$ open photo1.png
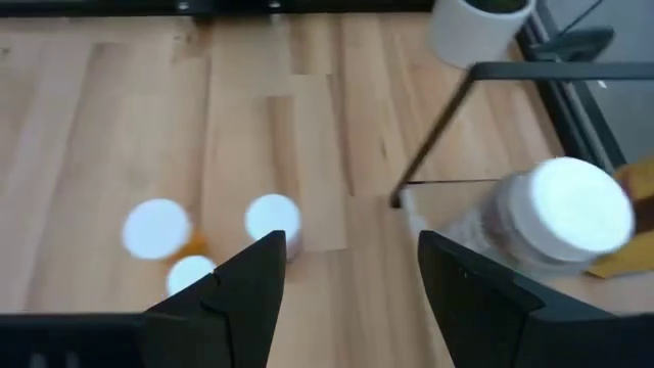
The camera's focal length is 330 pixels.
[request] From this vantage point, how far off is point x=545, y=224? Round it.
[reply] Around 6 inches
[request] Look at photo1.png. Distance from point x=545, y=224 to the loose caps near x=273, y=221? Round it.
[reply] Around 6 inches
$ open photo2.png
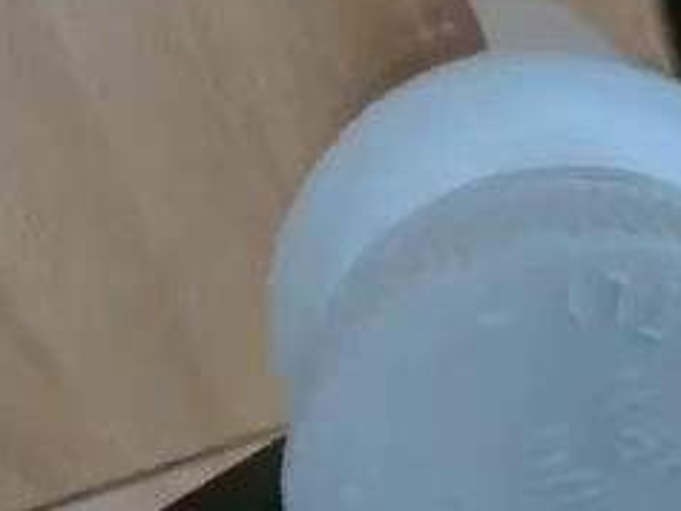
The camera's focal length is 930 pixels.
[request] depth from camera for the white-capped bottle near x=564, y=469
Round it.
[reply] Around 3 inches
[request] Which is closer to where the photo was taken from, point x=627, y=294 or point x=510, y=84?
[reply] Point x=627, y=294
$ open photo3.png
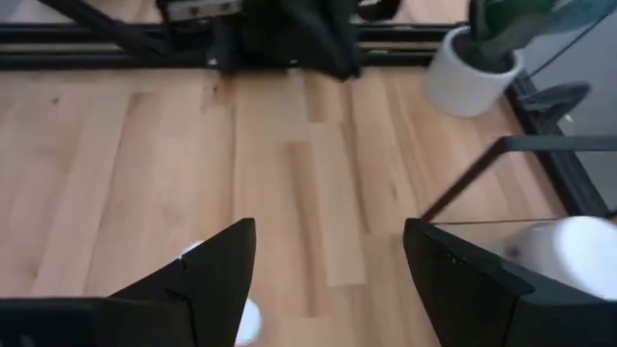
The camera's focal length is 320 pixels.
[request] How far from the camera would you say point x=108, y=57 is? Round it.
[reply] Around 17 inches
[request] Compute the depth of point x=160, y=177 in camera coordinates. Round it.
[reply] Around 14 inches
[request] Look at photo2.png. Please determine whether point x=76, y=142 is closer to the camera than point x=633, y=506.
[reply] No
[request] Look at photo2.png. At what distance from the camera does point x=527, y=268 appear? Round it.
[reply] Around 3 inches
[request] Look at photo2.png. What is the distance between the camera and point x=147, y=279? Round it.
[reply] Around 9 inches
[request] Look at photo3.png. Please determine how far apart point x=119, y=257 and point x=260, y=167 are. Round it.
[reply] Around 7 inches
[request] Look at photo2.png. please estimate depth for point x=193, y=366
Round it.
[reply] Around 10 inches
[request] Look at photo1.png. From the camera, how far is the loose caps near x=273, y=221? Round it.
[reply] Around 9 inches
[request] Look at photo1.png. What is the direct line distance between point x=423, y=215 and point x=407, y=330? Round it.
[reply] Around 4 inches
